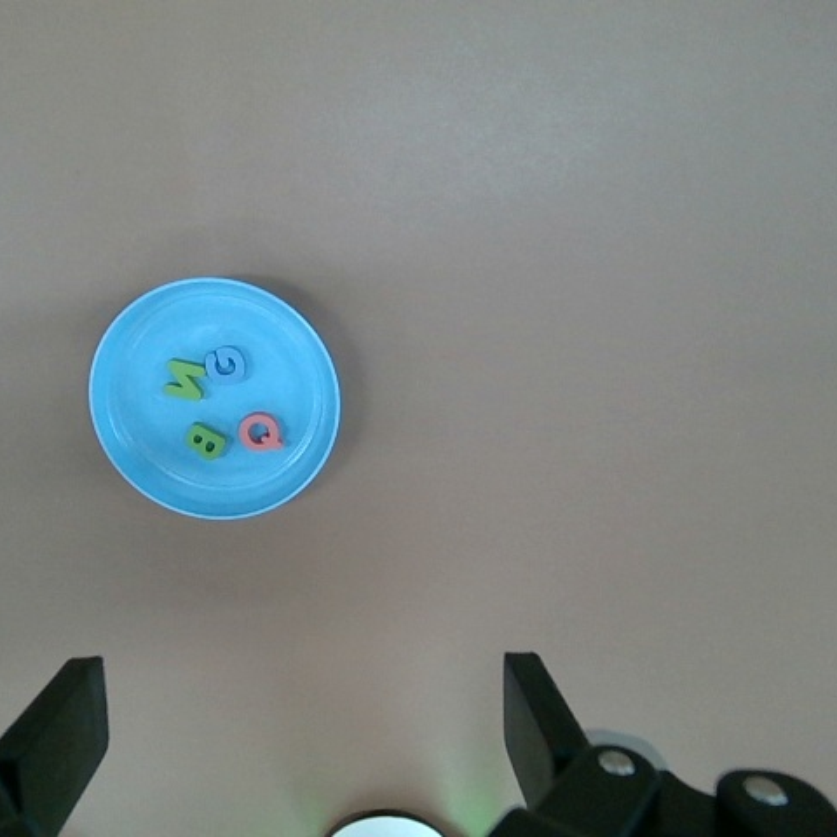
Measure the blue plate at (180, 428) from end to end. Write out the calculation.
Real size: about 19.8 cm
Edges: (125, 309), (303, 487)
Size in pixels = sqrt((303 - 125)^2 + (487 - 309)^2) = 252 px
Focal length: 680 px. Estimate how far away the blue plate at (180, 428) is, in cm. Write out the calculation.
Distance from the camera = focal length * real size / size in pixels = 680 * 19.8 / 252 = 53.4 cm
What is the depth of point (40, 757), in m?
0.118
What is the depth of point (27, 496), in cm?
58.7
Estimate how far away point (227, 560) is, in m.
0.602
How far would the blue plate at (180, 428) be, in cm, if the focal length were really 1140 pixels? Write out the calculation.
Distance from the camera = focal length * real size / size in pixels = 1140 * 19.8 / 252 = 89.6 cm
